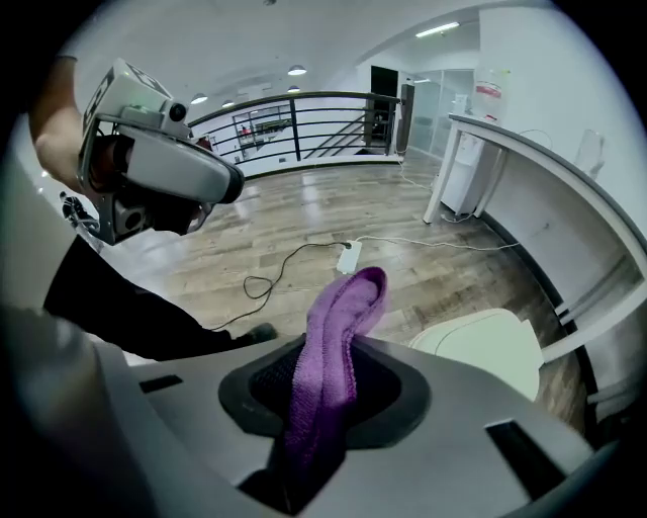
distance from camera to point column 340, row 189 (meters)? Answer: 1.43 m.
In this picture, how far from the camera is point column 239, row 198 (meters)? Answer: 1.49 m.
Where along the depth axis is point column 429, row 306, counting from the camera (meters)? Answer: 0.61 m.
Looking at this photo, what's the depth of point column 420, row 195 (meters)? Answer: 1.33 m.
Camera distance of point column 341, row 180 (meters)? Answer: 1.60 m.
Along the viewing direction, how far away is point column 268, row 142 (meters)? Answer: 1.73 m.
